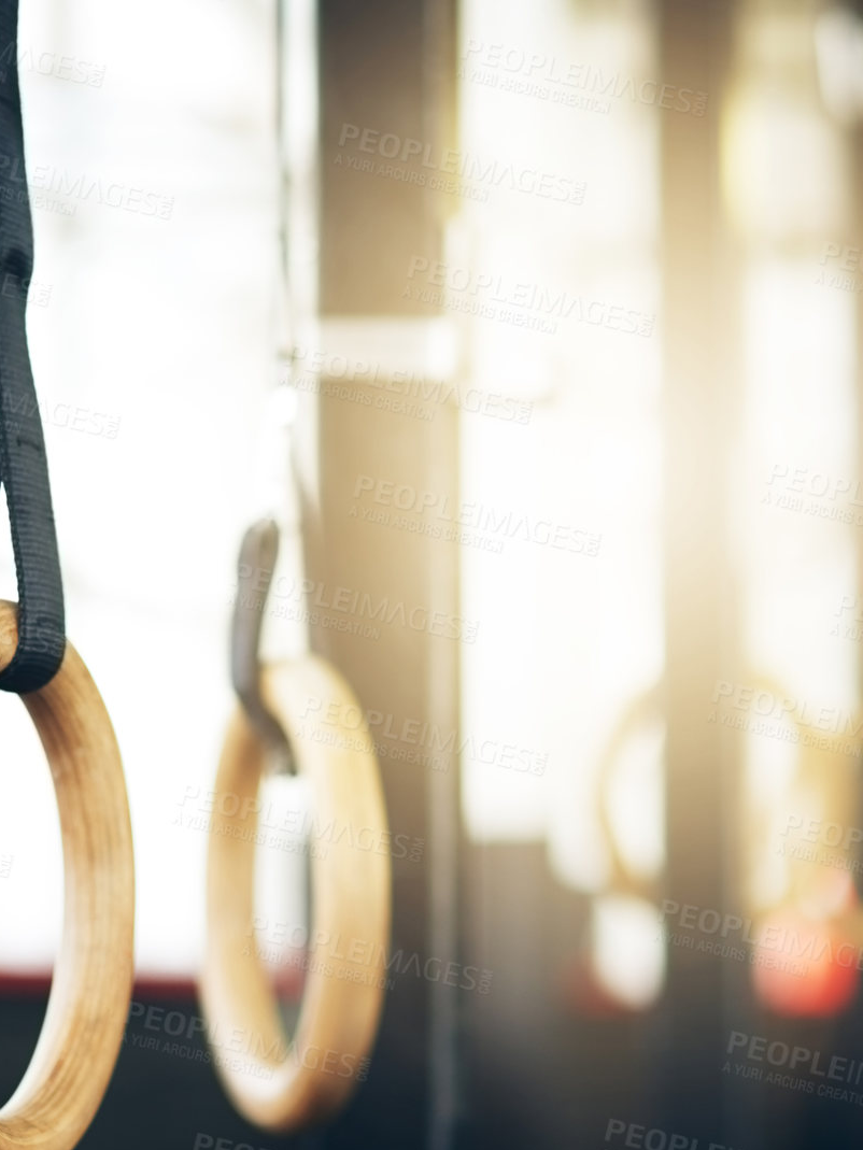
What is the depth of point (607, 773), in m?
2.888
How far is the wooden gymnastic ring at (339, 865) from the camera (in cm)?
174.2
